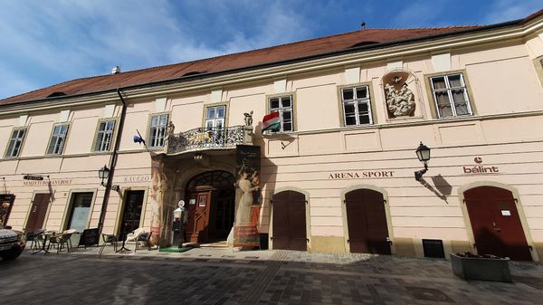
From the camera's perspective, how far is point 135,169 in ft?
37.6

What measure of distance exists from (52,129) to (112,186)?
6.08 meters

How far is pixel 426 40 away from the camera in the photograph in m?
9.21

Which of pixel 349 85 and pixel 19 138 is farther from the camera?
pixel 19 138

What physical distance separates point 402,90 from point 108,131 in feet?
48.3

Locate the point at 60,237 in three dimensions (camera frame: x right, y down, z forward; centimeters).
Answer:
(-850, 342, 917)

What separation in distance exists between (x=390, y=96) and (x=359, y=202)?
4.44 metres

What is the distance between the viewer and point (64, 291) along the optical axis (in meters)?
4.76

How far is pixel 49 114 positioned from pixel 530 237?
22813mm

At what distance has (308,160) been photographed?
9414 mm

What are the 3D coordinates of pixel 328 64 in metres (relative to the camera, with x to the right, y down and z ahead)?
(2.52, -3.91, 10.16)

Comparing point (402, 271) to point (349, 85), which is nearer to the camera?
point (402, 271)

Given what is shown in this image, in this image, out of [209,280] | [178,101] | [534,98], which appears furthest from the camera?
[178,101]

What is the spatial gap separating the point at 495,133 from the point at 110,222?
53.4 feet

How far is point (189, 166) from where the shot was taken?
35.1 ft

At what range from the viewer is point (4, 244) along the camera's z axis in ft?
24.6

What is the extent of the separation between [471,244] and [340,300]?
19.4 feet

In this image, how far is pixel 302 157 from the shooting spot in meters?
9.50

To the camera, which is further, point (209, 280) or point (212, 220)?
point (212, 220)

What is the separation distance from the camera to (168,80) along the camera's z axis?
11.9 metres

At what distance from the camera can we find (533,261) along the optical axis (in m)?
6.79

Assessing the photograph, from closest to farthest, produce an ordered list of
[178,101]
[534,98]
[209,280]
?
1. [209,280]
2. [534,98]
3. [178,101]

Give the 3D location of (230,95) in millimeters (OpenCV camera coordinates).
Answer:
(-2043, -2829, 11312)
